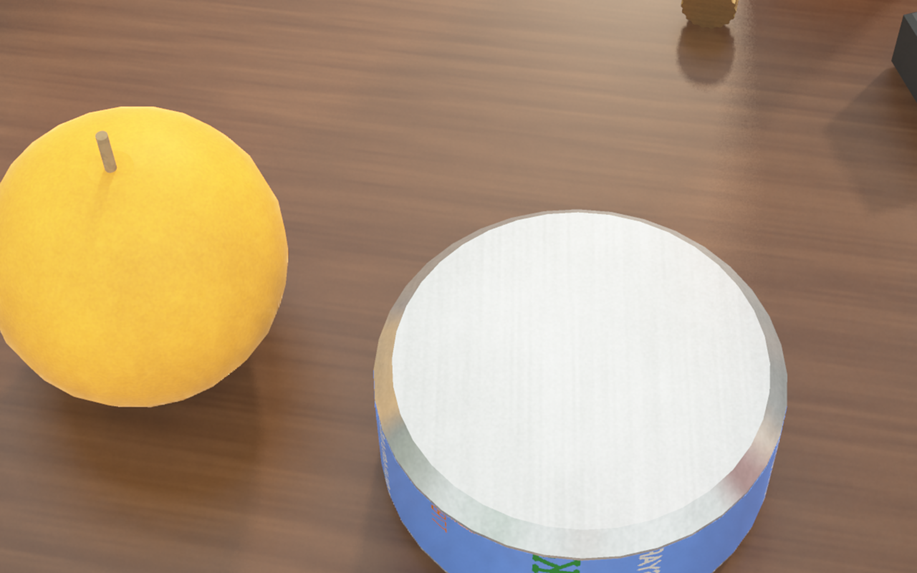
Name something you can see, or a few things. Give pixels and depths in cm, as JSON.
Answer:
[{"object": "can", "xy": [578, 400], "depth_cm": 34.9}]

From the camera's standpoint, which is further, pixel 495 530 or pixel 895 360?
pixel 895 360

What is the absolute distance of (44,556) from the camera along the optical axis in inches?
14.56

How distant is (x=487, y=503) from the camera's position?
0.335m

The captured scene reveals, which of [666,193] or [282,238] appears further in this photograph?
[666,193]

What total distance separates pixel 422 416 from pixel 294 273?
0.078m

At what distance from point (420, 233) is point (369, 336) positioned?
1.26 inches

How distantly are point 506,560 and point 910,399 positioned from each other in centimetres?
10.8

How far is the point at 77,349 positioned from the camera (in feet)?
1.156

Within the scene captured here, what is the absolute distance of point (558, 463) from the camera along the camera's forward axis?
340 millimetres

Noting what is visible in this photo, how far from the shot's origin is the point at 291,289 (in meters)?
0.409

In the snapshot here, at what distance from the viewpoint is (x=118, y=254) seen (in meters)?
0.346

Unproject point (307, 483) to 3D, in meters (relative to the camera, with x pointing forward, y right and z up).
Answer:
(0.379, -0.033, -0.043)

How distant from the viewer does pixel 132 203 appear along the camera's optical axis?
1.145ft

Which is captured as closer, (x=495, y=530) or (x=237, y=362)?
(x=495, y=530)

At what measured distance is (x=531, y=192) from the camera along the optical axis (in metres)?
0.425

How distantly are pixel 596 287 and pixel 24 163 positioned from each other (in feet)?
0.401

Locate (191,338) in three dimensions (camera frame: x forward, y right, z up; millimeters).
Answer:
(355, -55, -11)
